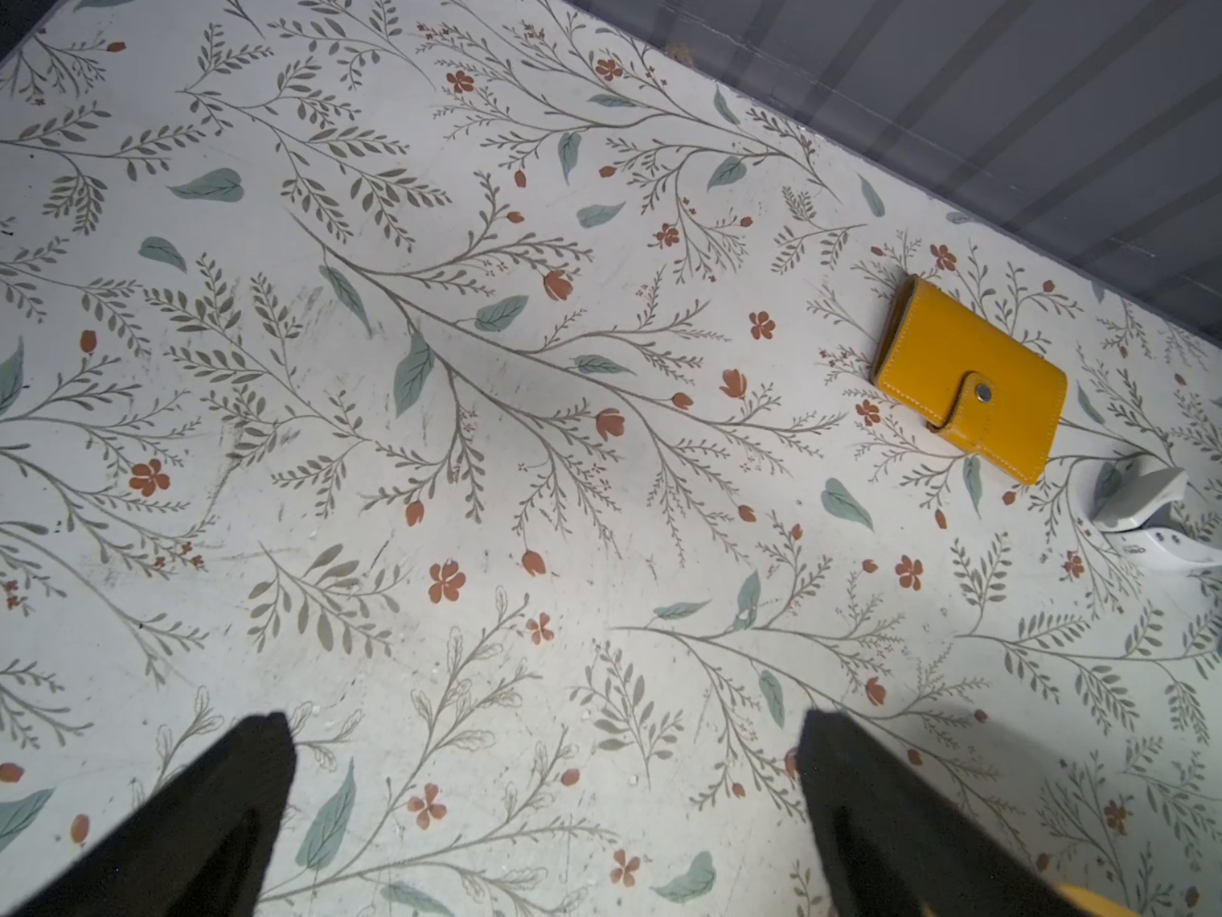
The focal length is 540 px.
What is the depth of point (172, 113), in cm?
26.8
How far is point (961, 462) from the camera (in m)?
0.304
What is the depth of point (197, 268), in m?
0.250
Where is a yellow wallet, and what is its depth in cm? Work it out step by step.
Position in the image: (981, 385)
Edge pixels: (887, 327), (1052, 437)
Size in pixels = √((1052 − 887)² + (437 − 327)²) = 198 px
Actual size ≈ 10.6 cm
Distance from the camera = focal length × actual size / size in pixels = 540 × 10.6 / 198 = 28.9 cm
